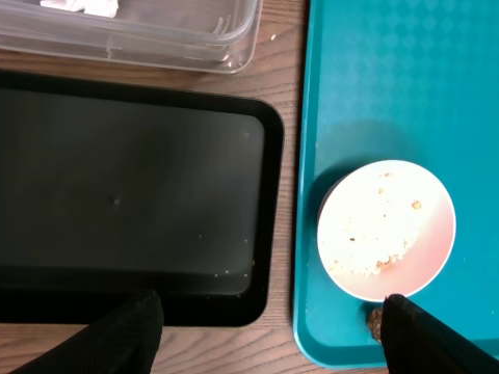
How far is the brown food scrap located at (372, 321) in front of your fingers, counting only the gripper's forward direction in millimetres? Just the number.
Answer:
162
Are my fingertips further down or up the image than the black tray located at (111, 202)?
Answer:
Down.
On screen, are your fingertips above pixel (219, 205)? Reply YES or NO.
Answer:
NO.
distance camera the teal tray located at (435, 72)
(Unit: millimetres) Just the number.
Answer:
314
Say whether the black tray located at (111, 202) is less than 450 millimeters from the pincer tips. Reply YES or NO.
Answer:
YES.
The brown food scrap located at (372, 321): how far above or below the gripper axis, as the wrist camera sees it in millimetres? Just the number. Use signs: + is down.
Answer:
183
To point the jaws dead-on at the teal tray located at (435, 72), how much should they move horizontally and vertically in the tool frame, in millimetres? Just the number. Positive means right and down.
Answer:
151, -32
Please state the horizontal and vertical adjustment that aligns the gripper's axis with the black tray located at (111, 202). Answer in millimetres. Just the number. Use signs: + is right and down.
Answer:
-138, 65
